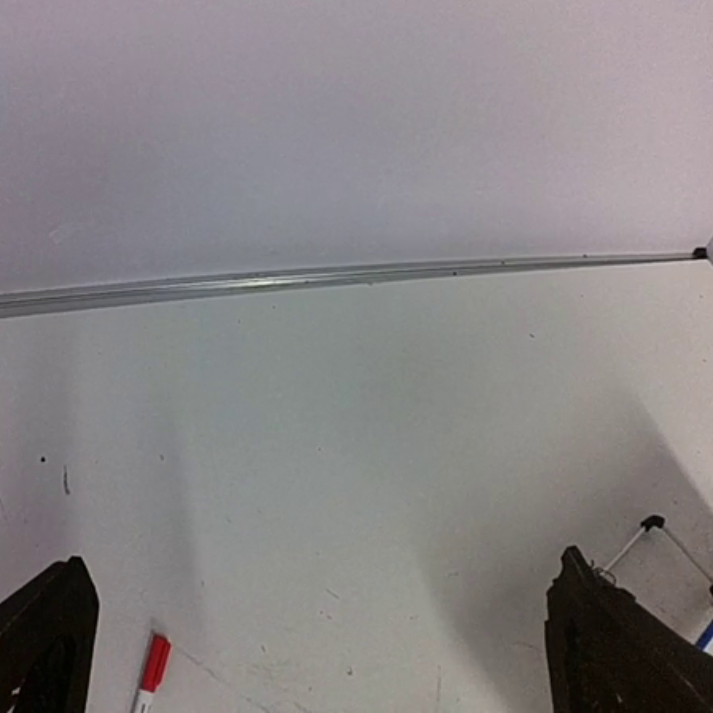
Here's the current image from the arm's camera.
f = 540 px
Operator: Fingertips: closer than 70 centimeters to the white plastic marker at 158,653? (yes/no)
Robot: yes
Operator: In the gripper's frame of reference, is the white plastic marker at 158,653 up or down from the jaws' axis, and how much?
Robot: 25.5 centimeters down
